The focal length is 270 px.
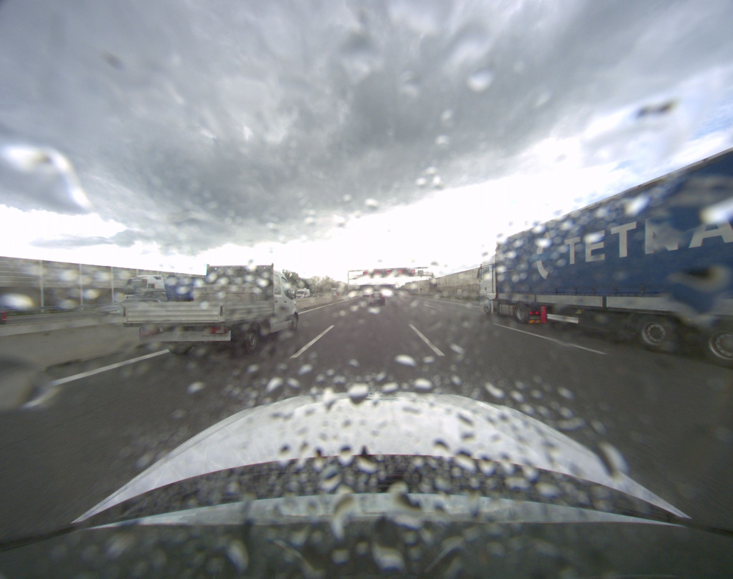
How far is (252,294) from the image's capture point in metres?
7.01

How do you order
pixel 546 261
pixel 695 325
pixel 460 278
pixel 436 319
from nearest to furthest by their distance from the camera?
pixel 695 325 < pixel 546 261 < pixel 436 319 < pixel 460 278

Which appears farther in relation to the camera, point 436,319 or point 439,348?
point 436,319

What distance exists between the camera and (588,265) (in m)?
8.37

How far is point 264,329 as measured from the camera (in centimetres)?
766

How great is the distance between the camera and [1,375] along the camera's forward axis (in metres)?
4.92

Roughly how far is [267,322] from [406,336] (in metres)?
4.39

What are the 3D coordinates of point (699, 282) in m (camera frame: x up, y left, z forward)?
(0.12, -6.56, 5.49)

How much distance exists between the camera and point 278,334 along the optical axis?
345 inches

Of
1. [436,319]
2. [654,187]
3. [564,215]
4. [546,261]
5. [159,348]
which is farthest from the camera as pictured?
[436,319]

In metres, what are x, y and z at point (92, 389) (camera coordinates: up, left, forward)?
(-1.60, 4.46, 4.37)

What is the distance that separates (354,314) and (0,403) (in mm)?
15344

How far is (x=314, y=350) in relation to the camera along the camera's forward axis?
7138mm

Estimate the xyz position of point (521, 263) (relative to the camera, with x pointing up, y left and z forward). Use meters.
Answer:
(1.08, -6.62, 12.14)

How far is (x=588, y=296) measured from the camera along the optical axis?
8.38 m

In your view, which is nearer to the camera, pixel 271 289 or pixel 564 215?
pixel 271 289

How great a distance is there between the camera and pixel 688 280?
5676 mm

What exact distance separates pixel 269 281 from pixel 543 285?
9950 mm

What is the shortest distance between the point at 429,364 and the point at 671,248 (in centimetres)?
590

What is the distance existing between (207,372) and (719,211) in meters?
10.0

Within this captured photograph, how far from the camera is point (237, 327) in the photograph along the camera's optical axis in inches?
261

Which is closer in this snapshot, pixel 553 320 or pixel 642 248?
pixel 642 248

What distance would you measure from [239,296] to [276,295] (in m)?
2.04
